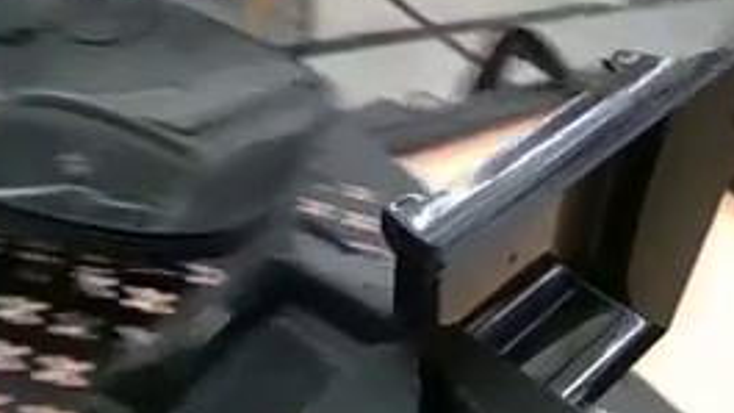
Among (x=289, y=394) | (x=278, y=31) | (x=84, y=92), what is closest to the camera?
(x=289, y=394)

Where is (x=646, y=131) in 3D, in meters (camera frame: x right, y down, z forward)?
(0.036, -0.010, 0.118)

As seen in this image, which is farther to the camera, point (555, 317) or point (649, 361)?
point (649, 361)

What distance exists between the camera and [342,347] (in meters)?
0.16

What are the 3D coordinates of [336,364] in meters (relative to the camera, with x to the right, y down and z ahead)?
(-0.005, 0.027, 0.154)

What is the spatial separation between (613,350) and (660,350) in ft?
1.30

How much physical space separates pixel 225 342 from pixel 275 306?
0.01m

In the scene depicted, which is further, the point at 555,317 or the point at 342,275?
the point at 342,275

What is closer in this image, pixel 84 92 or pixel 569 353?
pixel 569 353

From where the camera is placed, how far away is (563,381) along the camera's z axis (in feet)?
0.41

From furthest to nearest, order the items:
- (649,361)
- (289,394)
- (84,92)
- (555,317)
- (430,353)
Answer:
(649,361) > (84,92) > (289,394) > (555,317) > (430,353)

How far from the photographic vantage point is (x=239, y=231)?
6.29 inches

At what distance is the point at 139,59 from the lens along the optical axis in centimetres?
18.3

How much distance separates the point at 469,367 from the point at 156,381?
62mm

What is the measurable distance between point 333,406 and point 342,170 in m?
0.15

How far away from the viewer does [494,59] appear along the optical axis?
0.71m

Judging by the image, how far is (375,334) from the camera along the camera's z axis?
6.13 inches

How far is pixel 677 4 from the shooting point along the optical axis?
13.506 feet

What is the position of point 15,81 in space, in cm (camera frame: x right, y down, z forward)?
(-6.7, -2.3, 16.6)

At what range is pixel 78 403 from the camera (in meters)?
0.15

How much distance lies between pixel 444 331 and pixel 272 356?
5.5cm

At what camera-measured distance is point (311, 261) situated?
16.0cm

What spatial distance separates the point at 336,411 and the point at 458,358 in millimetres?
18
